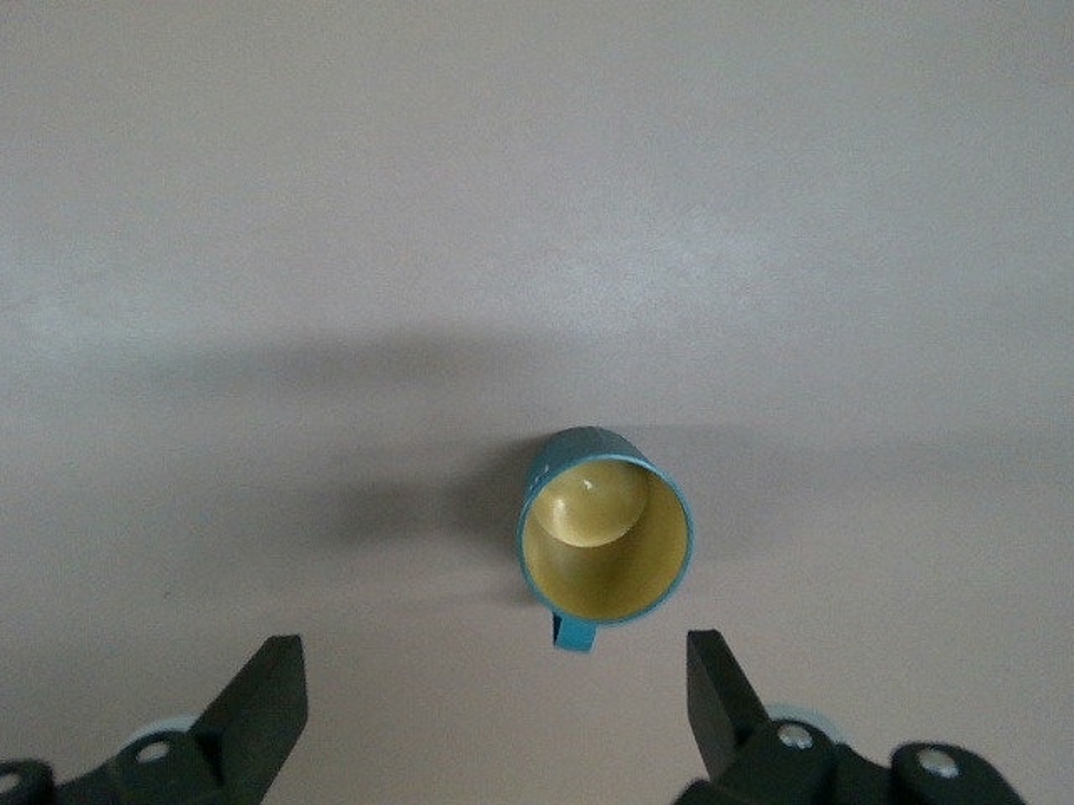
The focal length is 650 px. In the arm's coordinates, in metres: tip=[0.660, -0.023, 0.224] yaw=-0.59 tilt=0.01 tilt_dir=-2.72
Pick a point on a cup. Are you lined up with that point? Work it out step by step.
Cup: pixel (606, 527)
Spot straight below the gripper: (520, 459)
Error right in the image ≈ 0.051 m
Error up in the image ≈ -0.042 m
Image right, in the arm's axes = (cos(yaw), sin(yaw)) = (cos(-0.59), sin(-0.59)) = (0.831, -0.556)
Image up, in the arm's axes = (-sin(yaw), cos(yaw)) = (0.556, 0.831)
Move = error right × image right + error up × image up = 0.051 × (0.831, -0.556) + (-0.042) × (0.556, 0.831) = (0.019, -0.063) m
Target = tip + move = (0.660, -0.023) + (0.019, -0.063) = (0.679, -0.086) m
Length of the move = √(0.019² + (-0.063)²) = 0.066 m
Lined up (within 0.02 m)? 0.066 ≥ 0.02, so no
